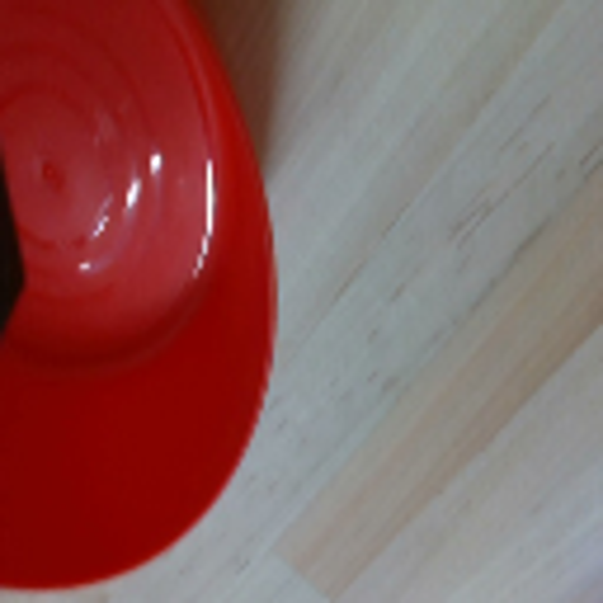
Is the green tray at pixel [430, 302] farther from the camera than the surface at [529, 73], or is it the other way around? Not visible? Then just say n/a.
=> n/a
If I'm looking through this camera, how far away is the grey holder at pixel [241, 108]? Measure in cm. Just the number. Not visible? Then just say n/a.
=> n/a
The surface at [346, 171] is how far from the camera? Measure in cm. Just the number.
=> 15.0
